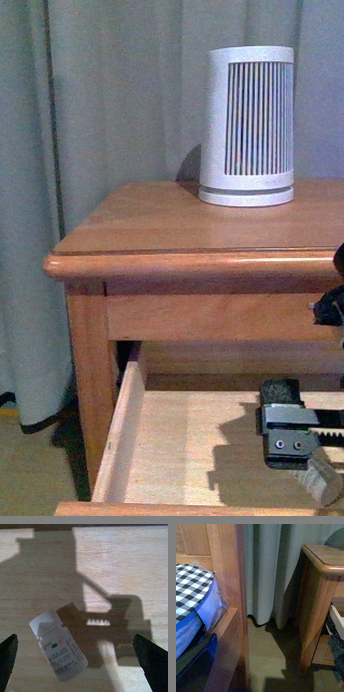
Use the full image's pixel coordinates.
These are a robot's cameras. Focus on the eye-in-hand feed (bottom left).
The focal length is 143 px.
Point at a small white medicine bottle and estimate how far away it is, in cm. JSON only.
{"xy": [58, 645], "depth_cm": 10.7}
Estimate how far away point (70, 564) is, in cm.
14.8
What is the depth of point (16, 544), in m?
0.157
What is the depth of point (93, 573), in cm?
14.3
